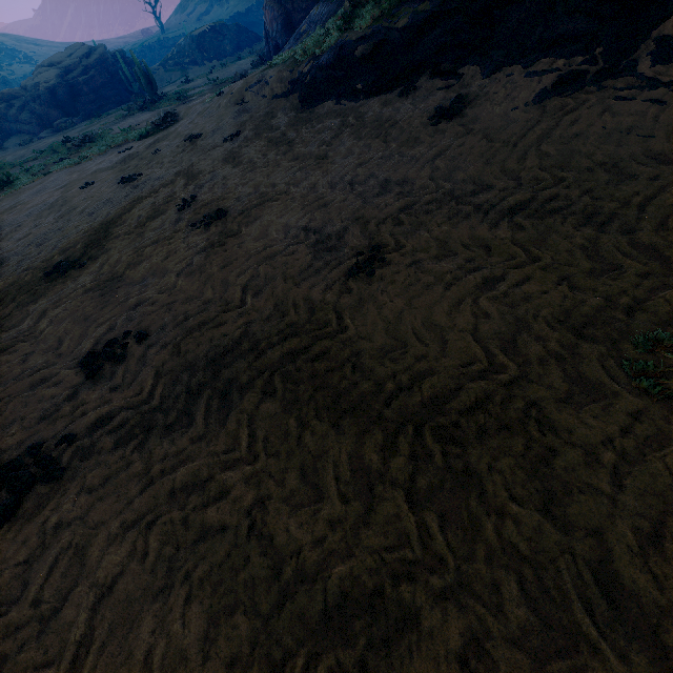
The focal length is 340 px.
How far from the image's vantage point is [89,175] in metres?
11.9

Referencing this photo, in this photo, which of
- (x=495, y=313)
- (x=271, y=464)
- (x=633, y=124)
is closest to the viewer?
(x=271, y=464)

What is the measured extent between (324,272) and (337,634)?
3.23m

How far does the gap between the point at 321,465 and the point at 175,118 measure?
1762 centimetres

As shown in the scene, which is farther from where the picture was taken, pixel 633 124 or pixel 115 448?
pixel 633 124

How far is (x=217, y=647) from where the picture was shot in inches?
69.3

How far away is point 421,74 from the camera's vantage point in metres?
7.31

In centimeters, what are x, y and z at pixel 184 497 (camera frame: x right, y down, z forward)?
(-111, 118, 246)

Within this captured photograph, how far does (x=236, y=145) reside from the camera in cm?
916

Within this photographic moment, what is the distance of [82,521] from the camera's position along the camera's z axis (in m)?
2.47

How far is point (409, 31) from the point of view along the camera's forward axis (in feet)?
25.3

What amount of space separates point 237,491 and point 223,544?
32 centimetres

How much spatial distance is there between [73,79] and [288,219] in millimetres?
39834

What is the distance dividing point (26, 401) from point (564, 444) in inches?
200

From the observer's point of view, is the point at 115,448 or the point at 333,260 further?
the point at 333,260

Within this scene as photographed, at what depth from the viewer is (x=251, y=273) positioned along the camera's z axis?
4438mm

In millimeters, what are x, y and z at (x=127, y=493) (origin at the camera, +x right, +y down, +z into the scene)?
(-1597, 1203, 2574)

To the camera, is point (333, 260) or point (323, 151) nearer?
point (333, 260)

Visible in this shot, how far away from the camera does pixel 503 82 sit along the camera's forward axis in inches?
218

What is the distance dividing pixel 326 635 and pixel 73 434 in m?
2.90

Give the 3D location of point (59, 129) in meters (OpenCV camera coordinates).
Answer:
(-23.80, -17.75, 28.91)

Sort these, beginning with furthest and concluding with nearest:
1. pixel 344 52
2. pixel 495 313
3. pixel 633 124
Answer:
pixel 344 52
pixel 633 124
pixel 495 313

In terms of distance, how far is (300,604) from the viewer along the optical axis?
1.82 metres
